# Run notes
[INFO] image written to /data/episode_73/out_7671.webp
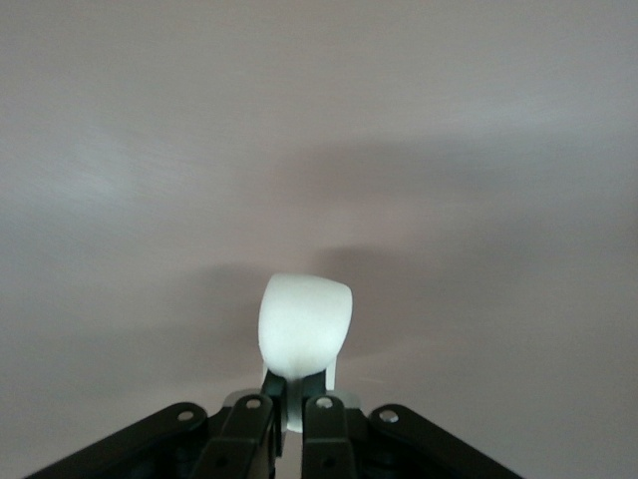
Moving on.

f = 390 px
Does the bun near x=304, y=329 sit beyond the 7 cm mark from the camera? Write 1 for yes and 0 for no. 1
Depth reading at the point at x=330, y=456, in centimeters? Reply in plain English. The distance between the lens and the point at x=330, y=456 is 8.7 cm.
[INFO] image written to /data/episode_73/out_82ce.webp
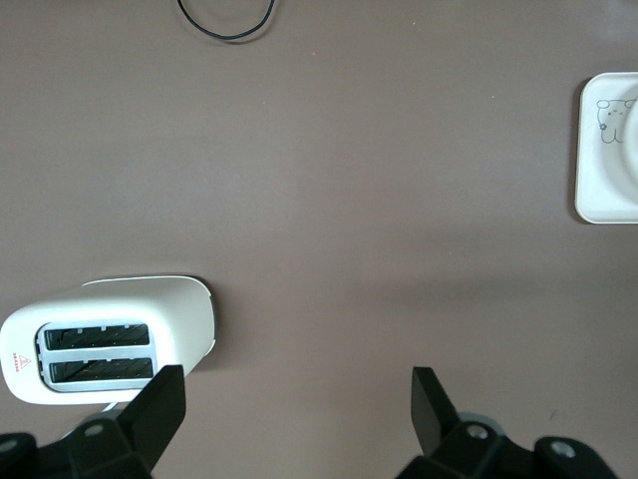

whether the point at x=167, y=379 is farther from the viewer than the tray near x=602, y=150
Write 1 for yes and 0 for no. 0
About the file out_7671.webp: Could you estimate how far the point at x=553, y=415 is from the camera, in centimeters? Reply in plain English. The camera is separated from the point at x=553, y=415 by 25.0 cm.
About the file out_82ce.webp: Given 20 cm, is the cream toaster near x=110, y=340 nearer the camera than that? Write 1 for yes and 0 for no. 0
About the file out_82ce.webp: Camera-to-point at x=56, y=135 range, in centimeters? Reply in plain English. The camera sees the point at x=56, y=135 at a depth of 60.3 cm.
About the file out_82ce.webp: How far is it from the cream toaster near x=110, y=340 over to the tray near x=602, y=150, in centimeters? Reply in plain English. Straight-line distance, the cream toaster near x=110, y=340 to the tray near x=602, y=150: 74.7 cm.
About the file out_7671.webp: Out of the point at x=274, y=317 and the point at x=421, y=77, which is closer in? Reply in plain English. In the depth comparison of the point at x=274, y=317 and the point at x=421, y=77, the closer one is the point at x=274, y=317.
